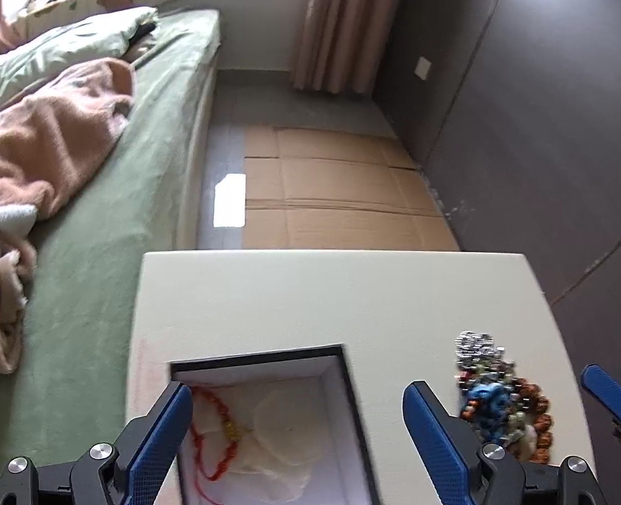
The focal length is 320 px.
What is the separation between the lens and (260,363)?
6.86 inches

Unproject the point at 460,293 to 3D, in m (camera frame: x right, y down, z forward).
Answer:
(0.152, 0.037, 0.298)

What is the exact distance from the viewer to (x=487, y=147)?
2.729 feet

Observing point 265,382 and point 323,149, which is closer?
point 265,382

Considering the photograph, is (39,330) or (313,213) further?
(313,213)

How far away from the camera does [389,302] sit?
0.278 m

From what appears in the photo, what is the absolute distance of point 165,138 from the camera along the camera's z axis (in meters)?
0.408

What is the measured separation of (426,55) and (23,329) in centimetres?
143.6

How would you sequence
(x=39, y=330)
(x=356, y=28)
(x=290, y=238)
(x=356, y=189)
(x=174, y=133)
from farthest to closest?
(x=356, y=28), (x=356, y=189), (x=290, y=238), (x=174, y=133), (x=39, y=330)

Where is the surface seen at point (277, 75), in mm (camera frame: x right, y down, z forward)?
(-156, -920, 1485)

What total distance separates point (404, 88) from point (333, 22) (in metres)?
0.434

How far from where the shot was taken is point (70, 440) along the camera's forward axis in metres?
0.153

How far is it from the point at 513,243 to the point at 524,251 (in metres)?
0.046

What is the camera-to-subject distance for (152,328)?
0.223 metres

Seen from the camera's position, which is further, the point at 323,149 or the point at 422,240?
the point at 323,149

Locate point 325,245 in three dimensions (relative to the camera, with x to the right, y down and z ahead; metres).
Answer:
(0.042, -0.020, 0.894)

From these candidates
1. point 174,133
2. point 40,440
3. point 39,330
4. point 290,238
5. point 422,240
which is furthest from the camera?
point 422,240

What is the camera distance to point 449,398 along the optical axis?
228 mm

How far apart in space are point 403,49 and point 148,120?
1.303 m

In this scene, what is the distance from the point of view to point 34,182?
251 millimetres

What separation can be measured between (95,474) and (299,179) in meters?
1.057

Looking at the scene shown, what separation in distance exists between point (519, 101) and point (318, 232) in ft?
2.313

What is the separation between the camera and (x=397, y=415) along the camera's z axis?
0.214m
